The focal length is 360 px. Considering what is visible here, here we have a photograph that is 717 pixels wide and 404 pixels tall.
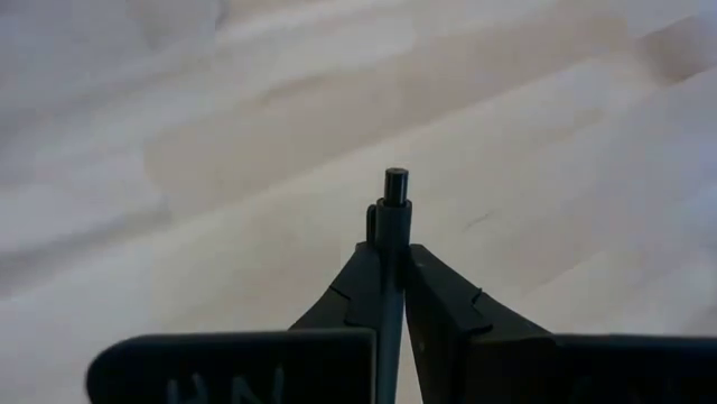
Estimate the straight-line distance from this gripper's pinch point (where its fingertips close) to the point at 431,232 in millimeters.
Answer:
136

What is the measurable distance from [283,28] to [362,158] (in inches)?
3.58

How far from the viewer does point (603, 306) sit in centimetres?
28.0

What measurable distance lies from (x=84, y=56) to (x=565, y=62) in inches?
12.39

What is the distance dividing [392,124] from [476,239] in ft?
0.320

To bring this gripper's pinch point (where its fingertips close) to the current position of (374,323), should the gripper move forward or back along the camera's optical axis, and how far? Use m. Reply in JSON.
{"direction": "back", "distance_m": 0.044}

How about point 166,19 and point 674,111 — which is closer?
point 166,19

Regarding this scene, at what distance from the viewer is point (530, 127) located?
0.265 m

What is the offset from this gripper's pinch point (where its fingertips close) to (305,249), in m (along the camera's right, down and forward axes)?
(-0.044, 0.007, 0.108)

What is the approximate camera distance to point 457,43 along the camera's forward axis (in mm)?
250

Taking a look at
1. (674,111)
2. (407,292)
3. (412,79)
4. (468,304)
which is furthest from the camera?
(674,111)

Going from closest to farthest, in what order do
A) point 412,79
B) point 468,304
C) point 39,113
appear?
point 468,304 → point 39,113 → point 412,79

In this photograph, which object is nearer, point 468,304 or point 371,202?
point 468,304

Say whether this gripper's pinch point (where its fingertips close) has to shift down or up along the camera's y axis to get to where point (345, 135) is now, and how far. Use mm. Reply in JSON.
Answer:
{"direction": "up", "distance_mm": 63}

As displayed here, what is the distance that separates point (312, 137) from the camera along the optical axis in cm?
22.0

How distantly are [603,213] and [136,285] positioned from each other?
324mm

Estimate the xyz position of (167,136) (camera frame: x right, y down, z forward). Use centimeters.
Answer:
(-10.7, -3.8, 19.8)

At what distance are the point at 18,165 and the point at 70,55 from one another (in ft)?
0.202

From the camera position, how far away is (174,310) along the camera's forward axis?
0.197 meters

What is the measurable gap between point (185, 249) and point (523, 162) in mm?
231

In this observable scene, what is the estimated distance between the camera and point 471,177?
250 millimetres

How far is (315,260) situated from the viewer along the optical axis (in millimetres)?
219

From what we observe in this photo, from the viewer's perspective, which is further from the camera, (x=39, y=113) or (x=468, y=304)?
(x=39, y=113)

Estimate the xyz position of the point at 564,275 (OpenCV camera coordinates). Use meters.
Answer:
(0.152, 0.052, 0.270)

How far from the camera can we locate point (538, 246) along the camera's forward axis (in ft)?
0.867

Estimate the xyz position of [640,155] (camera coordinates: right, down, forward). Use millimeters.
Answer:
(228, -41, 294)

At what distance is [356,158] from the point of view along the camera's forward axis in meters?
0.228
